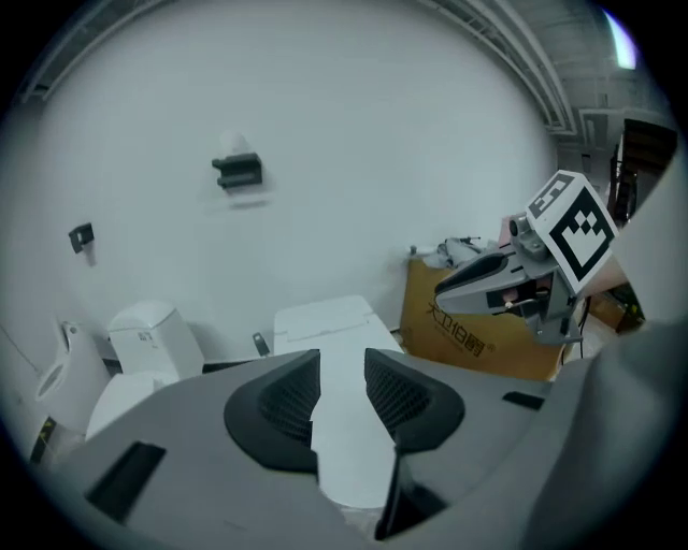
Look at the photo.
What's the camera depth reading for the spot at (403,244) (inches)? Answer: 33.5
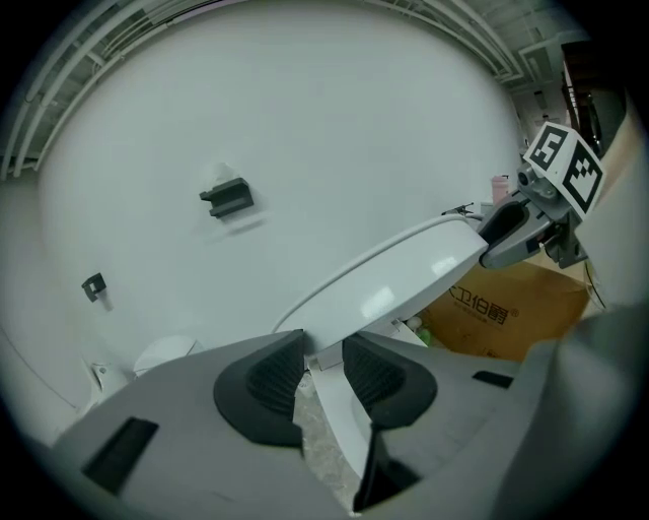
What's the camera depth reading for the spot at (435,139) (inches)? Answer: 26.1
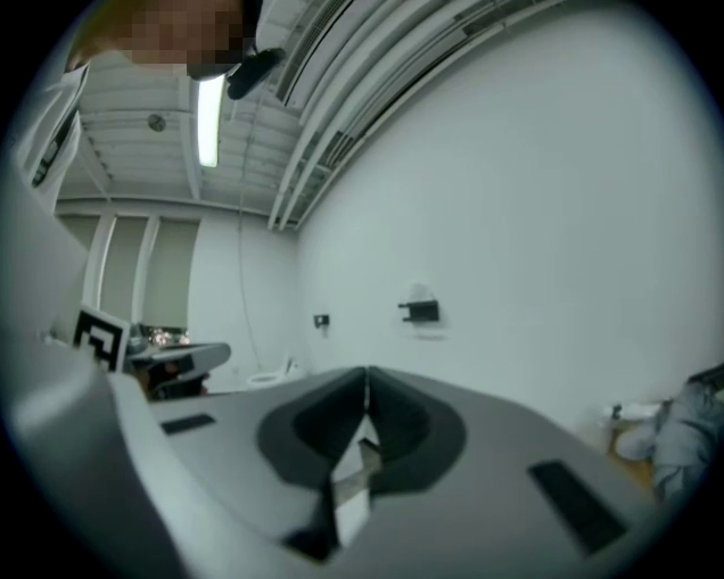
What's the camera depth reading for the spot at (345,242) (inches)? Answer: 57.7
